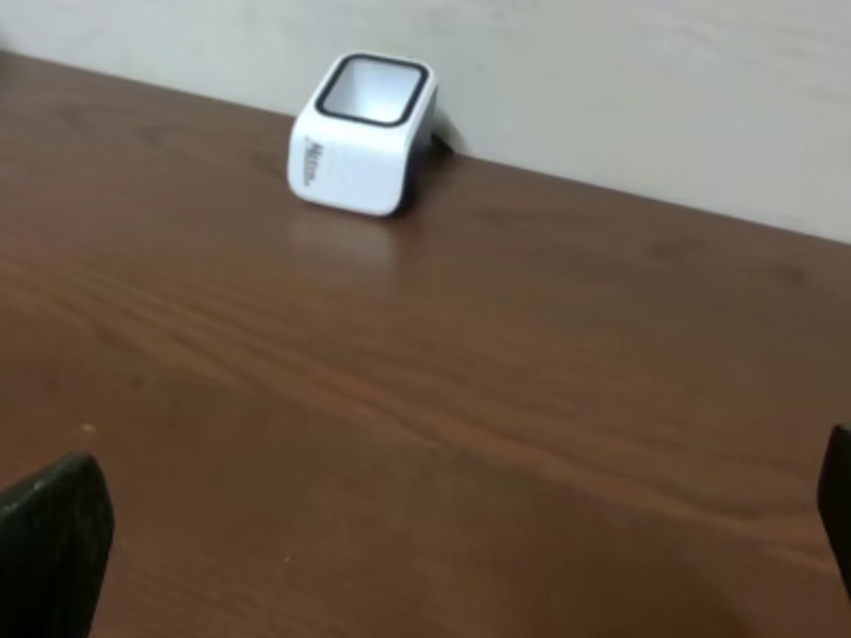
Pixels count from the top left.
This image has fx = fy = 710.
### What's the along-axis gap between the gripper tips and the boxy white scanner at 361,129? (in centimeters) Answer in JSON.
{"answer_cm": 40.9}

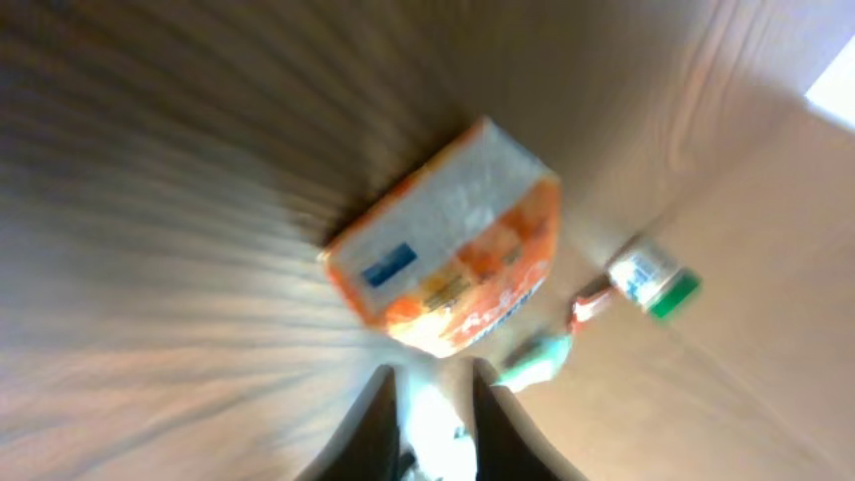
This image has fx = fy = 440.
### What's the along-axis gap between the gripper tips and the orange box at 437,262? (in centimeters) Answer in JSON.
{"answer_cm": 1.2}

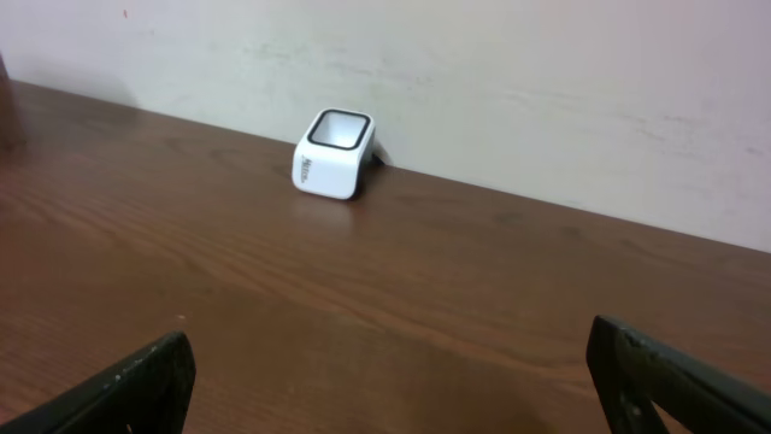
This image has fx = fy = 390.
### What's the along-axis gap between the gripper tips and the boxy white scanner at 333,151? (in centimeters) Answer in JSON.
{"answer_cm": 40.9}

